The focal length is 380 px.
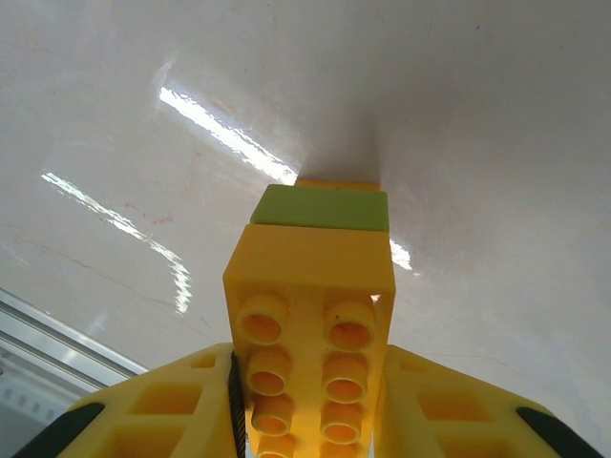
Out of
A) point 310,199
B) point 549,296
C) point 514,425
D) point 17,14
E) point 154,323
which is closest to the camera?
point 514,425

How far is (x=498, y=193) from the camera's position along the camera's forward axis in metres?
0.131

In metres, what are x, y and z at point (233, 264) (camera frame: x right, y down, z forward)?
(-0.014, 0.007, 0.075)

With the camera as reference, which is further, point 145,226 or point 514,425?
point 145,226

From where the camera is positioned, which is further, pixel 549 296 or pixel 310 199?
pixel 549 296

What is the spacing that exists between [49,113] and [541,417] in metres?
0.178

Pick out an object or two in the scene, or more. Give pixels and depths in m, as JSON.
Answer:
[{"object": "orange brick", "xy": [310, 305], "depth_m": 0.072}, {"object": "lime green brick", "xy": [322, 208], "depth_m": 0.092}]

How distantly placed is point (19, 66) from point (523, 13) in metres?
0.168

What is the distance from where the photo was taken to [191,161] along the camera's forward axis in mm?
145

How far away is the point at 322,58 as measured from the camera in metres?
0.117

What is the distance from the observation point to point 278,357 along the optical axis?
3.08 inches

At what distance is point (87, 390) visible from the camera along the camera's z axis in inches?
10.07

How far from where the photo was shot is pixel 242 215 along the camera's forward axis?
15.4 cm

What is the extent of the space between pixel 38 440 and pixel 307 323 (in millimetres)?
46

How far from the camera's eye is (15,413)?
289 millimetres

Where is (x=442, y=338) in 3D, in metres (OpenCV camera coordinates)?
(0.064, 0.050, 0.172)

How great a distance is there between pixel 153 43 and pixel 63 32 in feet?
0.107

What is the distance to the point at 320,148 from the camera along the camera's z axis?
0.133 m
